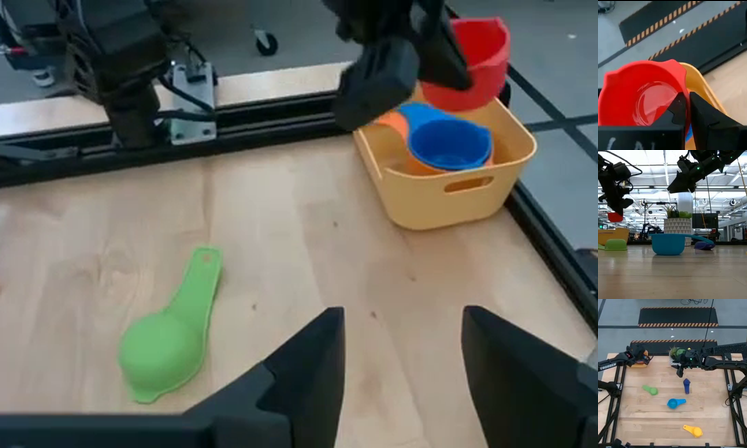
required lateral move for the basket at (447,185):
right
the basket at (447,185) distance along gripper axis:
10.9in
